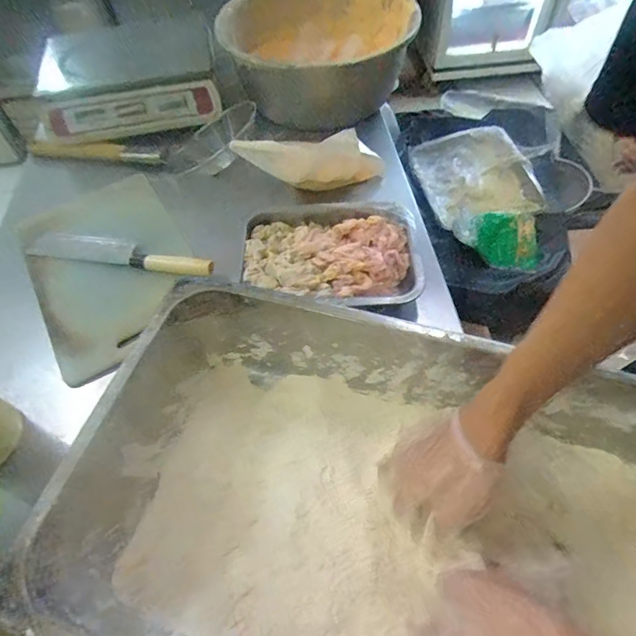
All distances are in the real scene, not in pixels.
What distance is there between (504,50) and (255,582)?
89.11 inches

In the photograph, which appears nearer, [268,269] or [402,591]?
[402,591]

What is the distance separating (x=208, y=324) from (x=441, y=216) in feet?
2.670

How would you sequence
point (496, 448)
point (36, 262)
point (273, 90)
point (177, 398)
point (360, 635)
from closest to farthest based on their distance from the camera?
point (496, 448), point (360, 635), point (177, 398), point (36, 262), point (273, 90)

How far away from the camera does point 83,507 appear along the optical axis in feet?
1.262

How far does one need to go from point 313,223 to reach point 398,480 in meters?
0.392

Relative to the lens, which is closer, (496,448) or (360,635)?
(496,448)

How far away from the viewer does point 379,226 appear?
637 millimetres

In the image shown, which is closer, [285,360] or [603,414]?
[603,414]

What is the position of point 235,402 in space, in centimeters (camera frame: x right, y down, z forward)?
(-10.2, 10.5, 55.1)

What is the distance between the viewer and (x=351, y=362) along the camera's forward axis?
0.493 metres

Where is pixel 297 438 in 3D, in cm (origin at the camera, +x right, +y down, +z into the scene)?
(-2.4, 14.0, 51.7)

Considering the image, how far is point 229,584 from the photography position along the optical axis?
1.419 feet

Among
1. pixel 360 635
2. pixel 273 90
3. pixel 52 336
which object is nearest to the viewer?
pixel 360 635

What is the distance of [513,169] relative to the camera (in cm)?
119.1

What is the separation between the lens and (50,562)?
355 mm

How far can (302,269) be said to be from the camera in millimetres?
597

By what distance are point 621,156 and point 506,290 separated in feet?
1.760

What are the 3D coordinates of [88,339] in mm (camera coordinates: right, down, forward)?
(-307, 28, 596)

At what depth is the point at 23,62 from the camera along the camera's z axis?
1.634 metres

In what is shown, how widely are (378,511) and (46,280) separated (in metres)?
0.570

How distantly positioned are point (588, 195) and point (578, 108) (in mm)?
285

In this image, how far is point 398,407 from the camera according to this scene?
0.517 meters
